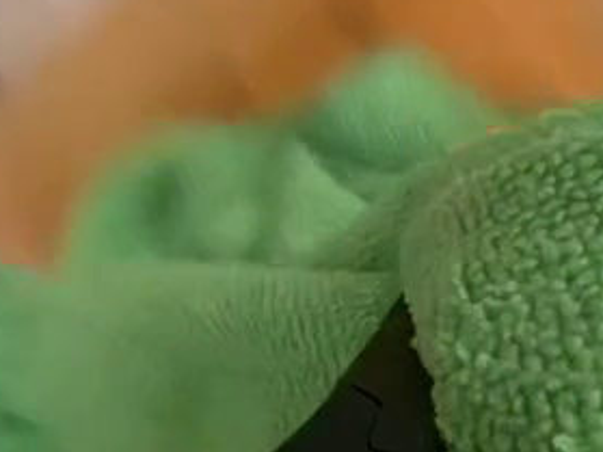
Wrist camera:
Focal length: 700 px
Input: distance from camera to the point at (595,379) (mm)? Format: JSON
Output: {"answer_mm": 62}
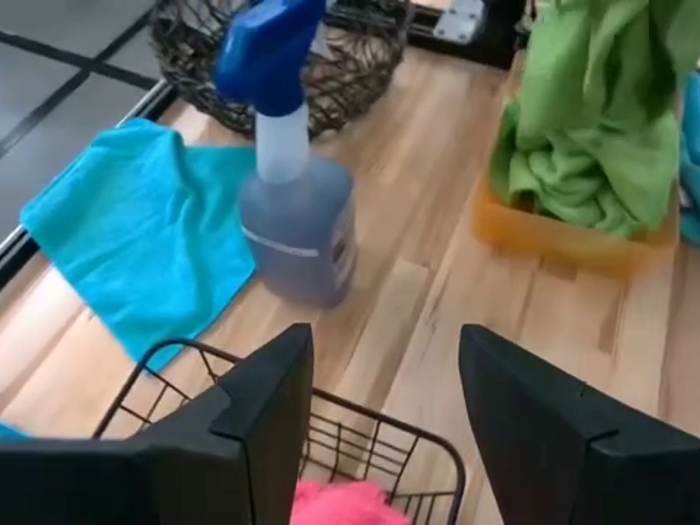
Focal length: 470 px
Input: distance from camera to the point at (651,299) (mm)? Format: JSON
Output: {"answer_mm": 470}
